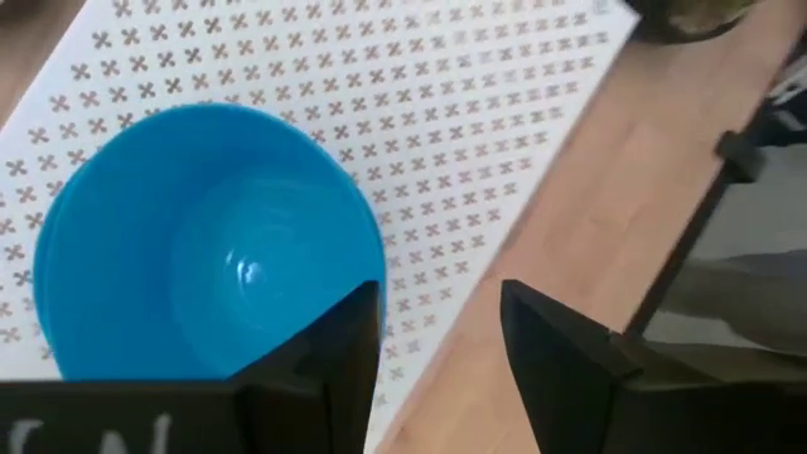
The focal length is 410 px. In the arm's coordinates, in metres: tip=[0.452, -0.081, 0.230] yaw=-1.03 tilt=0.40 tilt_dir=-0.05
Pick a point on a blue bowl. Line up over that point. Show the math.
Blue bowl: at (245, 245)
Going straight down, the gripper lands at: (382, 265)
Error right in the image ≈ -0.063 m
Error up in the image ≈ 0.011 m
Image right, in the arm's axes = (cos(yaw), sin(yaw)) = (cos(-1.03), sin(-1.03)) = (0.515, -0.857)
Image up, in the arm's axes = (-sin(yaw), cos(yaw)) = (0.857, 0.515)
Move = error right × image right + error up × image up = -0.063 × (0.515, -0.857) + 0.011 × (0.857, 0.515) = (-0.023, 0.060) m
Target = tip + move = (0.452, -0.081) + (-0.023, 0.060) = (0.429, -0.021) m
Length of the move = √((-0.023)² + 0.060²) = 0.064 m
Lined up to begin with (within 0.02 m)? 0.064 ≥ 0.02, so no
